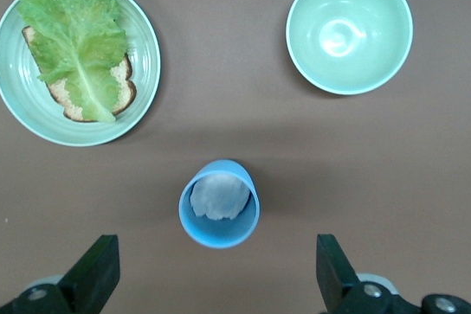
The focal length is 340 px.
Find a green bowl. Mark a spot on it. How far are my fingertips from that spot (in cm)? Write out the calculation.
Where the fingertips would meet: at (218, 242), depth ≈ 16.4 cm
Green bowl: at (350, 20), depth ≈ 39.6 cm
Ahead = object depth - fingertip depth = 39.6 - 16.4 = 23.2 cm
Right of the fingertips ≈ 14.1 cm
Down from the fingertips ≈ -17.5 cm
Total distance = sqrt(ahead^2 + right^2 + down^2) = sqrt(23.2^2 + 14.1^2 + (-17.5)^2) = 32.3 cm
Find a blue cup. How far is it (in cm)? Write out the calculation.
Position in the image: (224, 233)
Opposite edges: (191, 236), (250, 177)
Apparent size = sqrt((250 - 191)^2 + (236 - 177)^2) = 83 px
True size ≈ 8.5 cm
Distance from the camera = focal length * true size / apparent size = 340 * 8.5 / 83 = 34.8 cm
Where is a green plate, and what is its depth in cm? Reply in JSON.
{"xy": [26, 96], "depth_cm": 40.8}
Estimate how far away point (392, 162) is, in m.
0.425
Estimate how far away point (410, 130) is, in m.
0.422
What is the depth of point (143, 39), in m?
0.409
